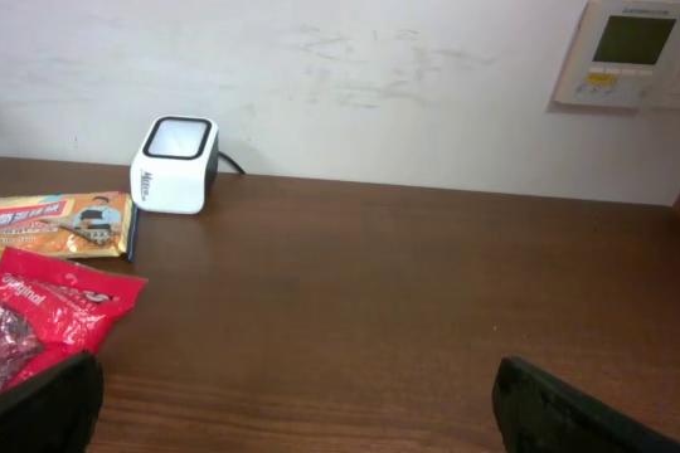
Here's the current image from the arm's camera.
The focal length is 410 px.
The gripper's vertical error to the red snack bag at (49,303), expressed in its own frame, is 4 inches down.
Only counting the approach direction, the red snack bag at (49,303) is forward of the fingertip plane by 6 inches.
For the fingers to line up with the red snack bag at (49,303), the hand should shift 7 inches left.
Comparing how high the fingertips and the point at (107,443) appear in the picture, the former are higher.
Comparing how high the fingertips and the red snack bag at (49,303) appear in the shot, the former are lower.
